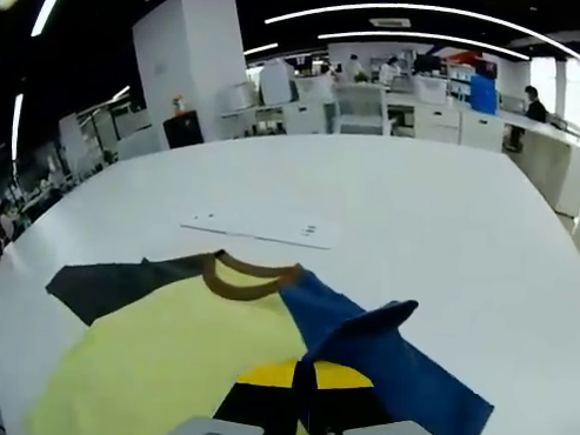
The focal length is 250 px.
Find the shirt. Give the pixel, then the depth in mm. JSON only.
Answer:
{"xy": [162, 376], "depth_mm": 181}

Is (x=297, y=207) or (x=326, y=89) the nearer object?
(x=297, y=207)

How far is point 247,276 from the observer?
0.30 meters

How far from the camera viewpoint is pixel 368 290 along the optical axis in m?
0.25

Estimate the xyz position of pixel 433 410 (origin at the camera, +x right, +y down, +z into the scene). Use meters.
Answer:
(0.100, 0.131, 0.112)

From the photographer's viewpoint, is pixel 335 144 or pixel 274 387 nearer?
pixel 274 387

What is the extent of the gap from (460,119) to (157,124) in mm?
3443

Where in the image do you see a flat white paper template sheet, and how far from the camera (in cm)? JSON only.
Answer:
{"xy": [260, 228], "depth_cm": 38.9}

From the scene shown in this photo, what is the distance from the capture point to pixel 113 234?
0.48 meters

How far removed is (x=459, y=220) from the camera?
1.063 feet

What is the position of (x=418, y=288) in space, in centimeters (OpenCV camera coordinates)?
(14.1, 7.6, 24.0)

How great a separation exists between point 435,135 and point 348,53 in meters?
4.35

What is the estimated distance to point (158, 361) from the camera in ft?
0.65

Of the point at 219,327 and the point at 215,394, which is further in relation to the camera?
the point at 219,327

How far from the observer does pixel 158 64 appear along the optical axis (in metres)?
2.48

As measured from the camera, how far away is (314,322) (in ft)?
0.70

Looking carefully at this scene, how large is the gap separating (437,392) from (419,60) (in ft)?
19.14

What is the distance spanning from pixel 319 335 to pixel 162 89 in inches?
135.53

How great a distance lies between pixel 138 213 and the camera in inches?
21.71
